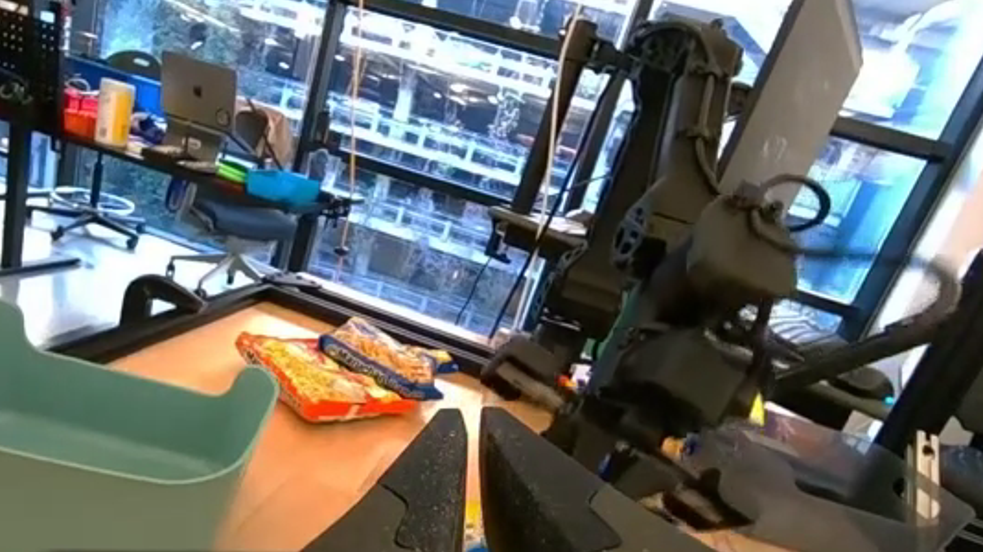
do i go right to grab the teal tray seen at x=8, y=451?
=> Nope
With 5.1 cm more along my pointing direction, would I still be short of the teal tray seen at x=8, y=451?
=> Yep
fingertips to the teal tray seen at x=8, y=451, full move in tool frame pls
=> 18.2 cm to the left, then 8.0 cm down, then 12.0 cm forward
